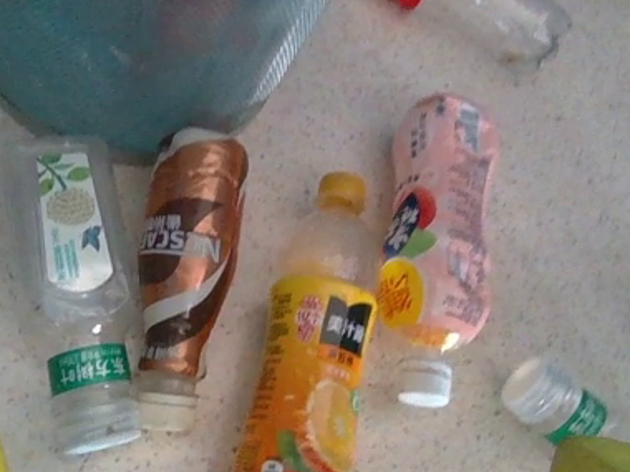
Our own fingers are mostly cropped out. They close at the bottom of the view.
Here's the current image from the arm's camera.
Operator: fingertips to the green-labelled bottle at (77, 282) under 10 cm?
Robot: No.
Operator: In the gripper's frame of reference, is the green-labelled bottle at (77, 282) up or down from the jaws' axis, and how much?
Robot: 9.3 cm down.
